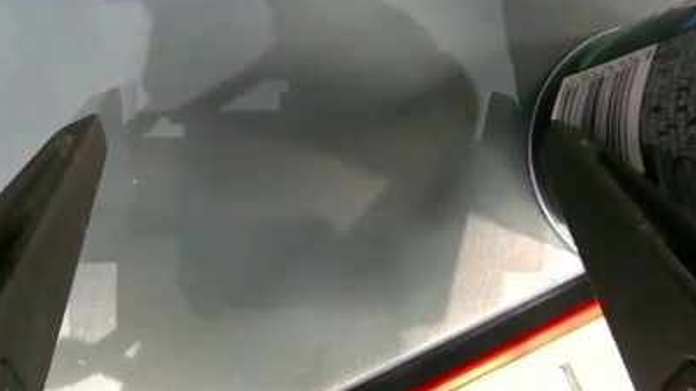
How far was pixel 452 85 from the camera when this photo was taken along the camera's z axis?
161 millimetres

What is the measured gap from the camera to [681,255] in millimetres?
100

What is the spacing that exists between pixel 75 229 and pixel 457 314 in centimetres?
10.0

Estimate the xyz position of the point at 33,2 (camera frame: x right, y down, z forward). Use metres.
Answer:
(-0.088, -0.054, 0.148)

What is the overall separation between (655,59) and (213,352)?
122 millimetres

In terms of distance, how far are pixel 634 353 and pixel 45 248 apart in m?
0.103

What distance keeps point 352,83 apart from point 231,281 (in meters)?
0.064

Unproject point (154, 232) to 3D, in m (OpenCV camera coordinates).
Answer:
(-0.052, 0.010, 0.150)

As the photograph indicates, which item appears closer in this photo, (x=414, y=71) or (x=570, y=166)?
(x=570, y=166)

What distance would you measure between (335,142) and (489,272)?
0.179ft

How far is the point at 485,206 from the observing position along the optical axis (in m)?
0.162

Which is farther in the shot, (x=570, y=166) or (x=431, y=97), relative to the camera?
(x=431, y=97)

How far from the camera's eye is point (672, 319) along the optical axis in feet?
0.304

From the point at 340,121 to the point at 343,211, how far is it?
0.025 m

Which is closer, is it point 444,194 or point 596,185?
point 596,185

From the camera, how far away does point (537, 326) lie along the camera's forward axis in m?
0.158

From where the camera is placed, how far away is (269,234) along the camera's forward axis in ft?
0.505

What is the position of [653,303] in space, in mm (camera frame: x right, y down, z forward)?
(48, 17, 97)

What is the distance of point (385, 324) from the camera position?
0.510 ft

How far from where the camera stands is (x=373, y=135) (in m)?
0.159

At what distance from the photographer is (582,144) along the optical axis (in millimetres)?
122
